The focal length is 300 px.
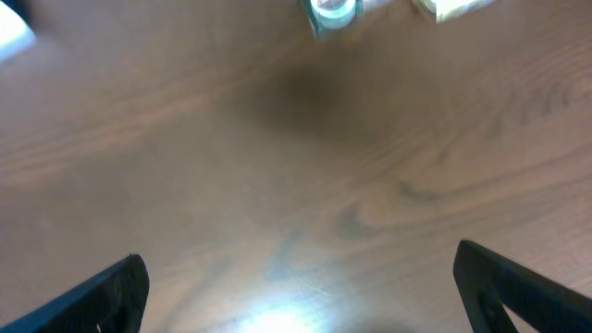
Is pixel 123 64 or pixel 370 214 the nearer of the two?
pixel 370 214

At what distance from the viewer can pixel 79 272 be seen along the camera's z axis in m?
0.342

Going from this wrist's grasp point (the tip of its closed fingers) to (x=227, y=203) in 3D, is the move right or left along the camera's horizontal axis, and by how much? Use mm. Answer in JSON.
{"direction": "left", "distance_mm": 76}

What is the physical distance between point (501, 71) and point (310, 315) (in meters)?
0.358

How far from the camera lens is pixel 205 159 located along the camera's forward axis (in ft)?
1.172

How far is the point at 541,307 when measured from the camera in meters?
0.063

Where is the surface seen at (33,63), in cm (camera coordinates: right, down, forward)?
(-34.4, -13.5, 39.4)

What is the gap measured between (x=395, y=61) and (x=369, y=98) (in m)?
0.058

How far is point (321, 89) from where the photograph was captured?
0.364 m

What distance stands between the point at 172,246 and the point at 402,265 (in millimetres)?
257

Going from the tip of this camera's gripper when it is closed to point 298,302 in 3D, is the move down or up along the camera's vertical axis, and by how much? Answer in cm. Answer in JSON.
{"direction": "down", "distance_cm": 11.3}

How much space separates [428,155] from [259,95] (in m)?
0.211

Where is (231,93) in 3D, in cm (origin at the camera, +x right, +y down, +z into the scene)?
(-7.6, -8.8, 37.0)

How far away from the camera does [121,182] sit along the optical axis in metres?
0.358

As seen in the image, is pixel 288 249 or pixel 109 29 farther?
pixel 109 29

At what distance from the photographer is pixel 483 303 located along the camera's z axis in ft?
0.272

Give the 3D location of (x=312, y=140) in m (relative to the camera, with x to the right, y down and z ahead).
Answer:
(0.022, -0.030, 0.353)

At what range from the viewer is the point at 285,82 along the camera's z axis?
36.8 cm

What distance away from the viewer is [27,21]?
1.331 feet

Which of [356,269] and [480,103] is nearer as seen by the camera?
[356,269]

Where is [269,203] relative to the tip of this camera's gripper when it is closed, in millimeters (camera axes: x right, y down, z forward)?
(-27, 9, 248)

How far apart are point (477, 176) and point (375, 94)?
0.148 metres

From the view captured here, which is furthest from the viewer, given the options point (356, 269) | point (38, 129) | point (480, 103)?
point (38, 129)

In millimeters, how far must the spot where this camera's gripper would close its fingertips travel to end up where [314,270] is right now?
247

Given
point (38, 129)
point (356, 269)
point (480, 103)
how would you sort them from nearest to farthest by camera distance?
point (356, 269) → point (480, 103) → point (38, 129)

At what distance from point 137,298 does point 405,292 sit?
0.299m

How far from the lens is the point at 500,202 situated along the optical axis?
1.075 feet
